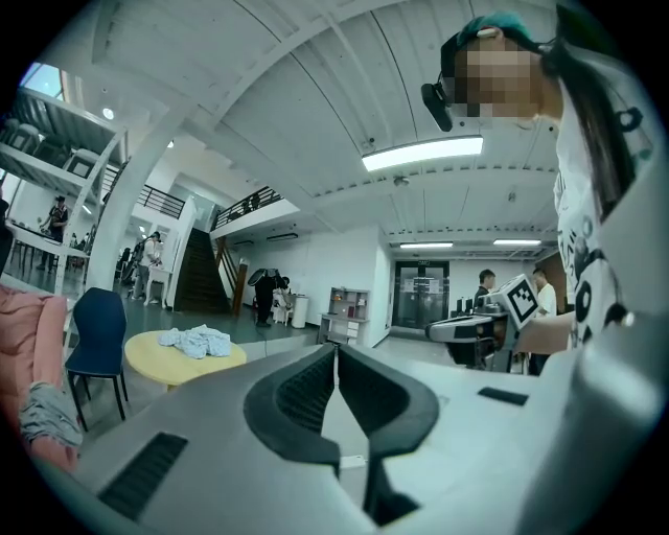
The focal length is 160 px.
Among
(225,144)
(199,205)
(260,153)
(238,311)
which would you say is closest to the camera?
(225,144)

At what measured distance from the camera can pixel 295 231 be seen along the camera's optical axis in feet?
14.93

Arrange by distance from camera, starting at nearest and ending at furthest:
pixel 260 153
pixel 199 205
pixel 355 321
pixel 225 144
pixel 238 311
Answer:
pixel 225 144
pixel 260 153
pixel 355 321
pixel 238 311
pixel 199 205

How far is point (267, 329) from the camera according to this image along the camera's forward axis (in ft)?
9.26

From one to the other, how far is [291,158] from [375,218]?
7.156 feet

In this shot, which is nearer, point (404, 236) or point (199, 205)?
point (404, 236)

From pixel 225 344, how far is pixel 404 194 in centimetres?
300.7

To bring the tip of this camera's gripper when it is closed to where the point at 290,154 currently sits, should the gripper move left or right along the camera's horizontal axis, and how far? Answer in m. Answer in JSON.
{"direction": "left", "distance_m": 0.607}

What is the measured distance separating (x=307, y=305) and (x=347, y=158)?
3091 millimetres

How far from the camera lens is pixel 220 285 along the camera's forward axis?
4.03 meters

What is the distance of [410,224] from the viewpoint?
3356 mm

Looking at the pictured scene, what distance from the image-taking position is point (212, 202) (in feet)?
22.94

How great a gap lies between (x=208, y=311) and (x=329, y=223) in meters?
3.60

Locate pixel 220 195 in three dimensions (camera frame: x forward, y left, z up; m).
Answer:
(6.699, 5.818, 3.569)

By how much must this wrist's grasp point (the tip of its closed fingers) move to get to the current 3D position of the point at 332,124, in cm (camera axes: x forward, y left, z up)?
(131.8, 0.5, 164.5)

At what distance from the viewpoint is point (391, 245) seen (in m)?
4.75

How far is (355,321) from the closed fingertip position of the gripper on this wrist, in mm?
3079

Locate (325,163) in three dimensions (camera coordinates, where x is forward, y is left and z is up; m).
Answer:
(2.039, 0.102, 1.470)

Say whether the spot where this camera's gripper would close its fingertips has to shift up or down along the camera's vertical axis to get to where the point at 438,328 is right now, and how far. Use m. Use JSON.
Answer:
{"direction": "down", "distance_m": 0.047}

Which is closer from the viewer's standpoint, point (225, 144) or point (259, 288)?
point (225, 144)

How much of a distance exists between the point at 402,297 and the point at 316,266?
11.222 ft

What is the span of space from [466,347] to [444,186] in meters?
2.76

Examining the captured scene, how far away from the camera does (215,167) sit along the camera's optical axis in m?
5.79

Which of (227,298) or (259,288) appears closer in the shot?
(259,288)

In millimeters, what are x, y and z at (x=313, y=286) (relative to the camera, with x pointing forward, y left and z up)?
(3957, 502, -565)

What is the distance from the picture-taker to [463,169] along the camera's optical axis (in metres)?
1.60

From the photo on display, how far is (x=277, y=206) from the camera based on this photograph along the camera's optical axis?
338.7cm
